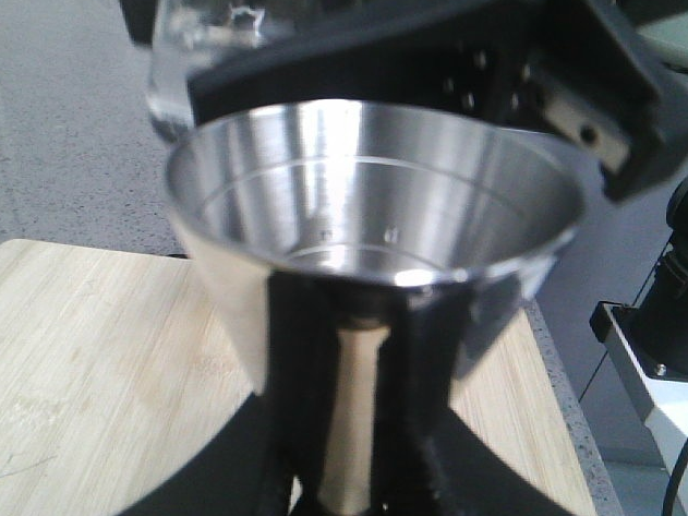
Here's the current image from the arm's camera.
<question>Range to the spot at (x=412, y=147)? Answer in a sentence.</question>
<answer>In camera coordinates, the spot at (x=412, y=147) has a depth of 11.6 cm.</answer>
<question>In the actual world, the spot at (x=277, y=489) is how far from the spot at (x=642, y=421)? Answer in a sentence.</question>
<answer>The direct distance between the spot at (x=277, y=489) and the spot at (x=642, y=421) works out to 44.1 cm.</answer>
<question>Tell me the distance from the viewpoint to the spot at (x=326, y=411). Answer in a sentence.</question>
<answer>Measured from the camera, the spot at (x=326, y=411) is 6.7 cm away.</answer>
